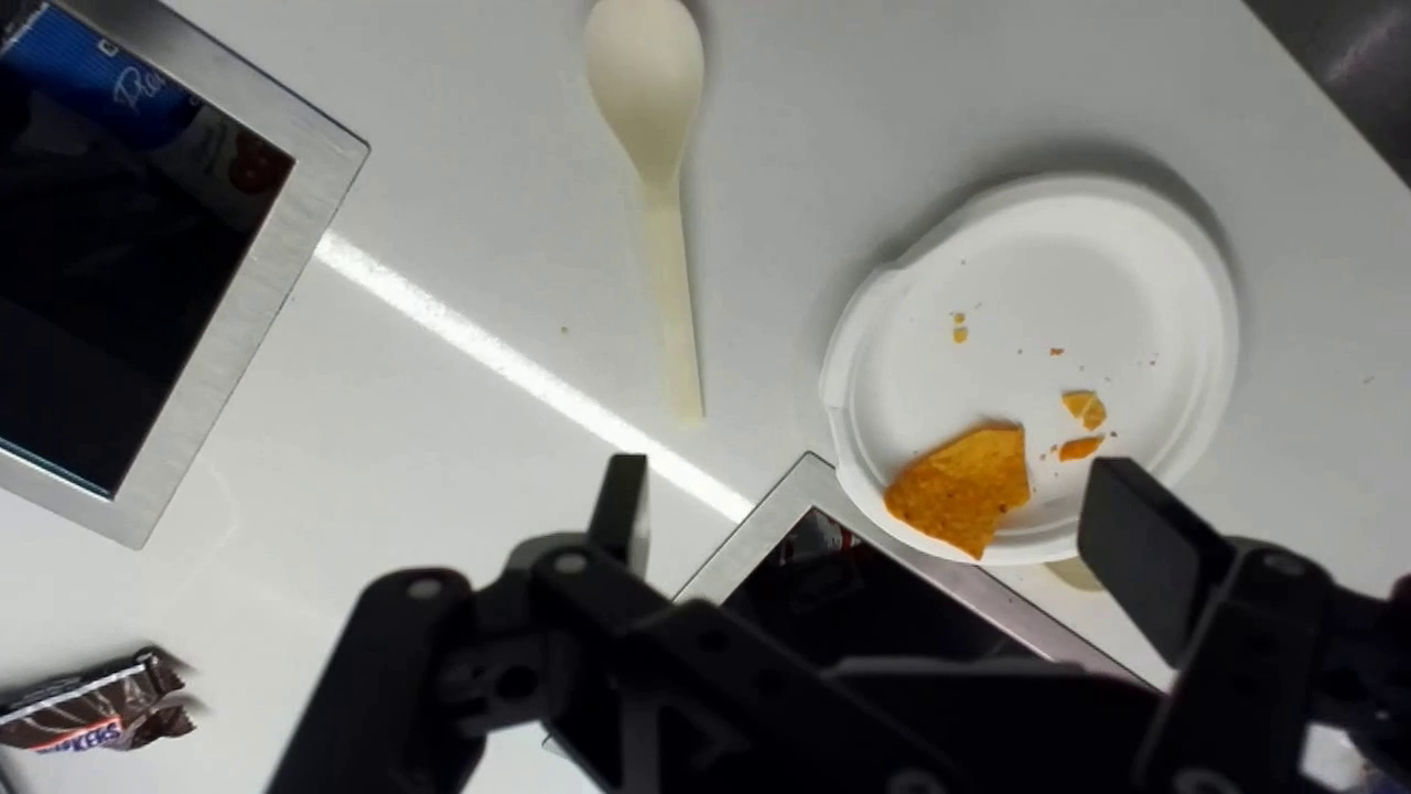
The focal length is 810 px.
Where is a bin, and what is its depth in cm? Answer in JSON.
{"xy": [765, 529], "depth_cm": 32.2}
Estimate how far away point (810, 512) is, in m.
0.320
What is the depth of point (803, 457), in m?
0.309
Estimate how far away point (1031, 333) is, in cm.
29.4
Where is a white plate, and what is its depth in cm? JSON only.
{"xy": [1057, 276], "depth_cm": 28.5}
